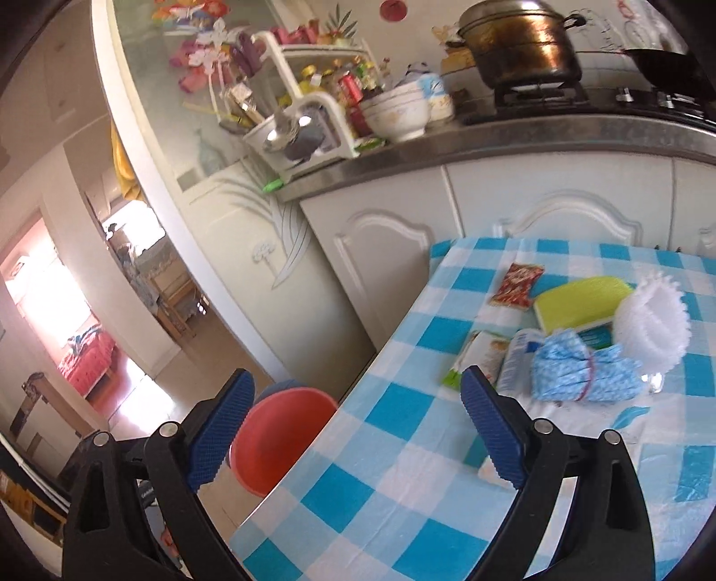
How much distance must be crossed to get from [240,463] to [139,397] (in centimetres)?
233.6

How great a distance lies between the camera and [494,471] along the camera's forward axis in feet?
0.52

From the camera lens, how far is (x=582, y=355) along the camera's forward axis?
0.15 m

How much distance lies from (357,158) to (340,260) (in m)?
0.32

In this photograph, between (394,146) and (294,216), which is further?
(294,216)

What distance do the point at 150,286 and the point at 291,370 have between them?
2.01 meters

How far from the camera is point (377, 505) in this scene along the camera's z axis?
0.619 feet

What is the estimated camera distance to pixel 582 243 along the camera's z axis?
0.33m

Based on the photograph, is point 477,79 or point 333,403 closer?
point 333,403

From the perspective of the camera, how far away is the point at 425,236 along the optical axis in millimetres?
537

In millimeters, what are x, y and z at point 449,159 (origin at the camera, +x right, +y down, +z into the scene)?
(146, -224, 397)

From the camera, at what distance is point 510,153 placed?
0.33 m

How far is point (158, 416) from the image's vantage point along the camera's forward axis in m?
1.43

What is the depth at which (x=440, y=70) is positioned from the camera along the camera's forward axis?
0.65 m

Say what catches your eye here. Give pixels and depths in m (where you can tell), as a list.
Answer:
- rack [309, 120]: 0.478 m
- bucket [278, 433]: 0.473 m
- bowl [398, 114]: 0.399 m
- red wrapper [516, 284]: 0.314 m
- white foam net [651, 322]
- pot [521, 40]

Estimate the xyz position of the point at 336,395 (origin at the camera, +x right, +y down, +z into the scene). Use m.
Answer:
(-0.086, 0.361, 0.956)

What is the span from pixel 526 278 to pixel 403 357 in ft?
0.62

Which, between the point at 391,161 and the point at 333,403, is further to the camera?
the point at 391,161
